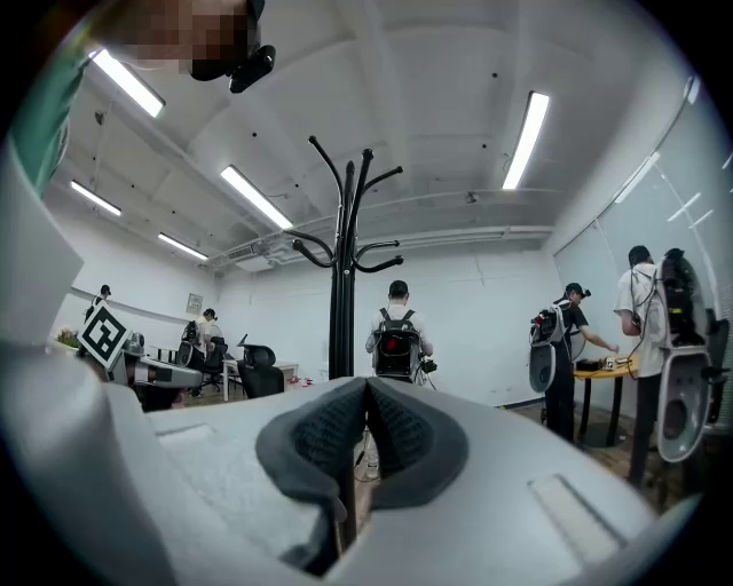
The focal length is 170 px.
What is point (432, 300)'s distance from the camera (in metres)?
2.773

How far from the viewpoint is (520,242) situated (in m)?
2.571

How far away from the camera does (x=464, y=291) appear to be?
266.6 cm

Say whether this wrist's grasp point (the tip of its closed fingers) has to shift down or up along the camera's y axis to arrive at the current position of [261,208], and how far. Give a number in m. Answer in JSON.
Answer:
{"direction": "up", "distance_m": 1.134}

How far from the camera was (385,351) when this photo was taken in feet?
4.024

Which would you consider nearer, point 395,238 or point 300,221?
point 395,238

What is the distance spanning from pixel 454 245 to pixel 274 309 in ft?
12.861

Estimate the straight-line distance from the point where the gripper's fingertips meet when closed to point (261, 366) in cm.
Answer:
135.6

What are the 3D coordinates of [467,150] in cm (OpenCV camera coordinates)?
(151.5, -213.9, 200.1)

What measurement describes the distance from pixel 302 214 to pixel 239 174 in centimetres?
180.3

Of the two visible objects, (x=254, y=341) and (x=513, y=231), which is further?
(x=254, y=341)

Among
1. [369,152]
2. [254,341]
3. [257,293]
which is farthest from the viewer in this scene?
[257,293]

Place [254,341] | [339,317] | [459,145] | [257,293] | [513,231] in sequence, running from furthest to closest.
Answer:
[257,293]
[254,341]
[513,231]
[459,145]
[339,317]

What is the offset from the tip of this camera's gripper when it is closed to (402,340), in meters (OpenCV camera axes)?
(0.249, 0.313, 1.097)

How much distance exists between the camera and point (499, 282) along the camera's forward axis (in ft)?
8.286

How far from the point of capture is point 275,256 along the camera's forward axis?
3276 mm

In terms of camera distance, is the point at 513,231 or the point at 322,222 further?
the point at 322,222

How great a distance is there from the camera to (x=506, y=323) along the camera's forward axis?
230.9 centimetres

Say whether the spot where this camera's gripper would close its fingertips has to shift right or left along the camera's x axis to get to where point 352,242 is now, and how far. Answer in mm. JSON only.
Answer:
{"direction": "left", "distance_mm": 32}

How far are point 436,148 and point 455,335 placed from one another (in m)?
2.919

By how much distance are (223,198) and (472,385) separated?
5203mm

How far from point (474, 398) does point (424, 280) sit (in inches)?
82.23

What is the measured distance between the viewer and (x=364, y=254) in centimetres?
337.8

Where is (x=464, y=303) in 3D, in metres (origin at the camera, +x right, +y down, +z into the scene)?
(1.559, 0.230, 2.610)

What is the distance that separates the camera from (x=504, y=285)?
8.142ft

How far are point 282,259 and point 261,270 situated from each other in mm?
1311

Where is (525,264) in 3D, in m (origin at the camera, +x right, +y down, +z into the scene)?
(2.779, -0.443, 2.441)
